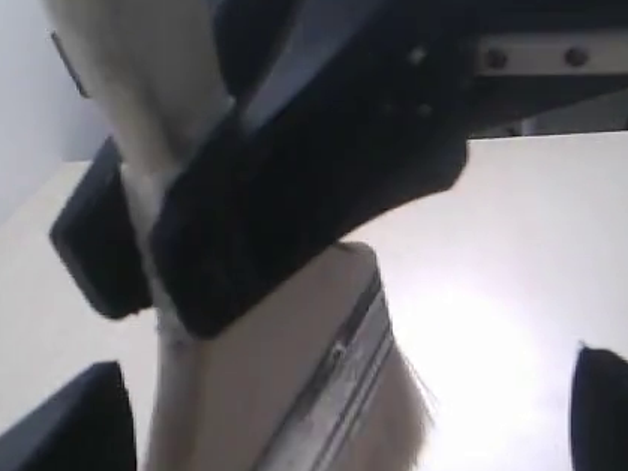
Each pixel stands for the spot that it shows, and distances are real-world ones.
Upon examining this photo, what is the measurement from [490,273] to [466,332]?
0.280ft

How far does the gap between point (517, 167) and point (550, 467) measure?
0.430m

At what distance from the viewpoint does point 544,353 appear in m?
0.526

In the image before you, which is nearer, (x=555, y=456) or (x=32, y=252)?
(x=555, y=456)

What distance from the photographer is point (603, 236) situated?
0.661 metres

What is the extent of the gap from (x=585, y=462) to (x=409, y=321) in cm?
46.5

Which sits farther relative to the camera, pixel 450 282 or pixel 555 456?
pixel 450 282

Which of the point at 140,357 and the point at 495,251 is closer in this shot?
the point at 140,357

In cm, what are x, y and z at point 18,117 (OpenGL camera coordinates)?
(-32.7, 13.1, -83.4)

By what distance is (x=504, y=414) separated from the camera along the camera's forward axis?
1.564 feet

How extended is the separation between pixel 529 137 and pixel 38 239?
0.561 m

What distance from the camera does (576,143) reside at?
0.846 meters

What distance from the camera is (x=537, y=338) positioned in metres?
0.542

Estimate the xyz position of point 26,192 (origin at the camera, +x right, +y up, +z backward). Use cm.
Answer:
(-32.1, 4.8, -84.1)

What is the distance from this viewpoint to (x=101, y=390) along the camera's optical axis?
106mm

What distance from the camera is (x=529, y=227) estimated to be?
685 millimetres

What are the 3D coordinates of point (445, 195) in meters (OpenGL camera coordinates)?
(0.137, 0.041, -0.758)

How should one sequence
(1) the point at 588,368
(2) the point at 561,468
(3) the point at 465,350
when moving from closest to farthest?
1. (1) the point at 588,368
2. (2) the point at 561,468
3. (3) the point at 465,350

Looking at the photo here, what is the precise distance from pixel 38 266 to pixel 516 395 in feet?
1.479

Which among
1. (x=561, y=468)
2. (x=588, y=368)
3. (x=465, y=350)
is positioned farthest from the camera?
(x=465, y=350)

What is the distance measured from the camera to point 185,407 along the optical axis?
11.5cm

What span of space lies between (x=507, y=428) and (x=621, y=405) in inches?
15.42

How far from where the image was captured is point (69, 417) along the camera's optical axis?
3.86 inches
